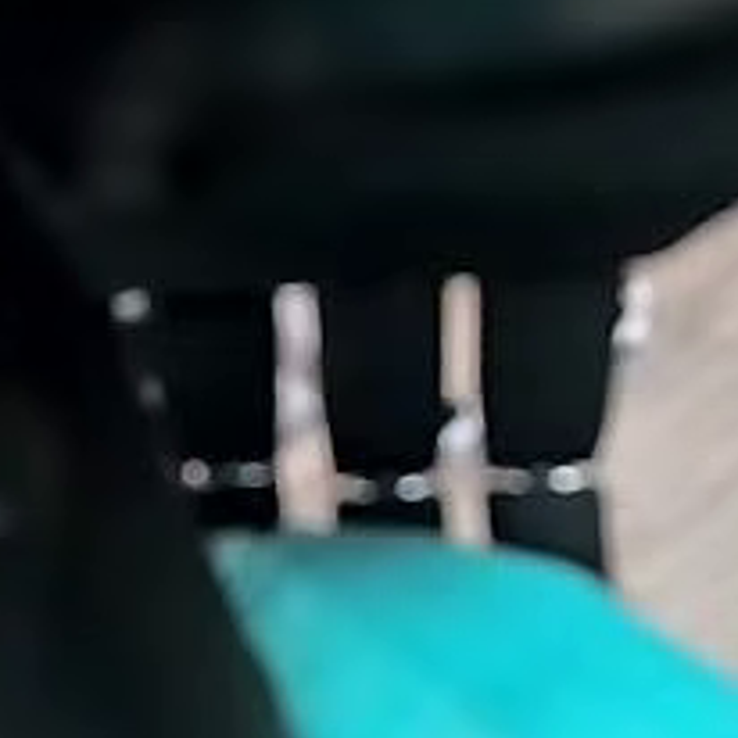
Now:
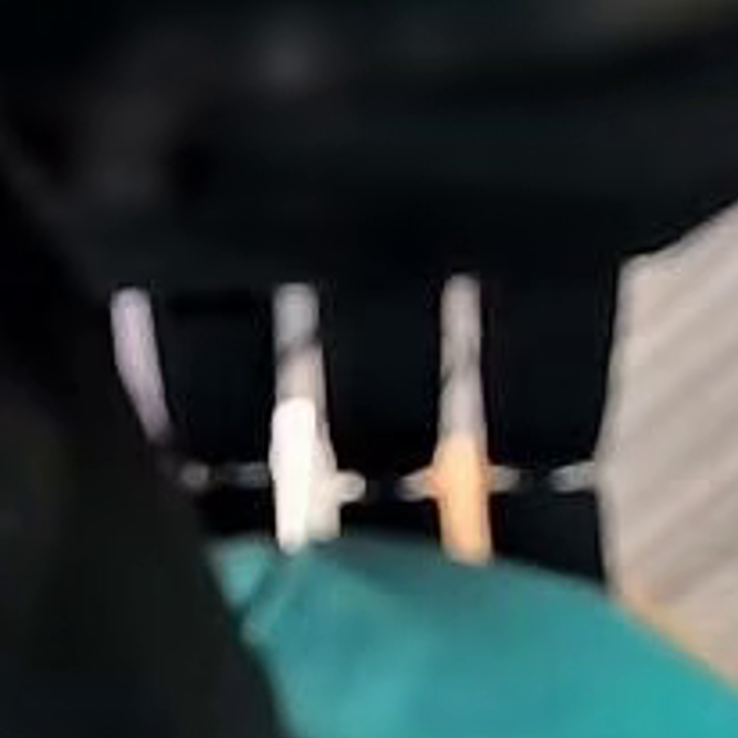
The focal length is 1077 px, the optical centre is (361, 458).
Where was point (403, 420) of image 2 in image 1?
moved
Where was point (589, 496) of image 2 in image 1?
on the gripper
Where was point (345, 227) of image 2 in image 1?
on the gripper
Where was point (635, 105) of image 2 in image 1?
on the gripper
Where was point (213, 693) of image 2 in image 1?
on the gripper
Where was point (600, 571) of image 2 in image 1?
on the gripper
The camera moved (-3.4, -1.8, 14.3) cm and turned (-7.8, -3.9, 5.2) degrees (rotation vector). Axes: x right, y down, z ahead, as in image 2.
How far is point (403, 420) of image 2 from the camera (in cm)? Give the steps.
Match in image 1: it moved, so can't triangulate
Depth ≈ 13.0 cm
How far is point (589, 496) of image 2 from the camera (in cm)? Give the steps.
Match in image 1: it moves with the camera, so can't triangulate
Depth ≈ 13.8 cm
